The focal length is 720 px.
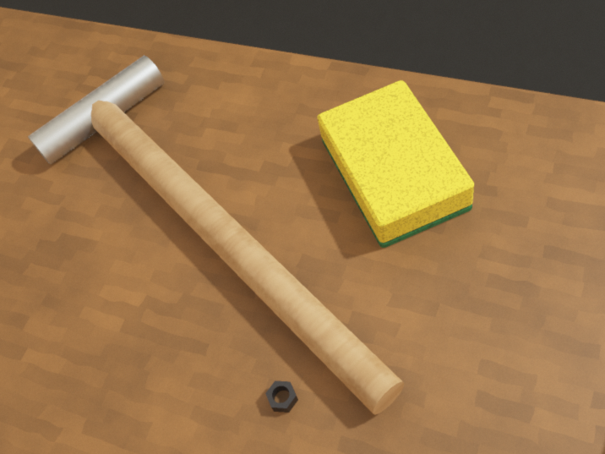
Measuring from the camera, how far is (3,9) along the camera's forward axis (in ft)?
2.20

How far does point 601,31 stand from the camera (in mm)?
871

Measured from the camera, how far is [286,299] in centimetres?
43.8

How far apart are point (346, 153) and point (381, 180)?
0.03 m

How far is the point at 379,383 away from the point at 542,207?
16.7cm

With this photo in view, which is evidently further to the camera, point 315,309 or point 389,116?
point 389,116

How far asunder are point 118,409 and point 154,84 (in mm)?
257

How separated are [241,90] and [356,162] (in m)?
0.14

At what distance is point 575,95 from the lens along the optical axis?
974 mm

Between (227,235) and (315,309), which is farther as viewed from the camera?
(227,235)

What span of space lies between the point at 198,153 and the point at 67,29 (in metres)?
0.20

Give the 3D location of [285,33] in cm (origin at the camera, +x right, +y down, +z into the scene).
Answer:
(-2.6, -29.0, 107.5)

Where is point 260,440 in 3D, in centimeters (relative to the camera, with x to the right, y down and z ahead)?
(-2.4, 12.4, 42.1)

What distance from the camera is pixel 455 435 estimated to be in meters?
0.41

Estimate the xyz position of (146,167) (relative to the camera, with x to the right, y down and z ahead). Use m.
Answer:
(-0.111, -0.042, 0.512)

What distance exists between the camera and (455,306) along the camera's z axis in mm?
445

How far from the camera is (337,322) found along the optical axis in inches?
16.87

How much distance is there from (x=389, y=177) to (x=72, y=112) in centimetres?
25.3

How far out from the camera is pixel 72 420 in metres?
0.45

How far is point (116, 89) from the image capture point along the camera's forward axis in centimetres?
55.7
